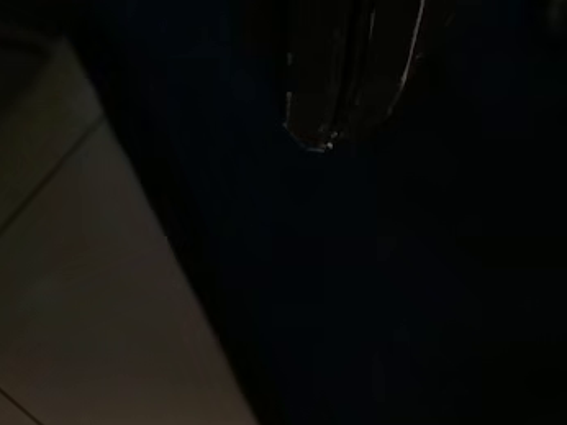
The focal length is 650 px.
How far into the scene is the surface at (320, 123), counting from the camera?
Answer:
about 94 mm
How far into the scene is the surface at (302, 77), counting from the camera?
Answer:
about 85 mm
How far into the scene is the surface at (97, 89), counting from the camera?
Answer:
about 759 mm
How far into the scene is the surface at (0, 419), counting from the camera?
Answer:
about 822 mm
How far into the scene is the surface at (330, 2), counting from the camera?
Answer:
about 73 mm
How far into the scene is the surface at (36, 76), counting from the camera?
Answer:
about 754 mm
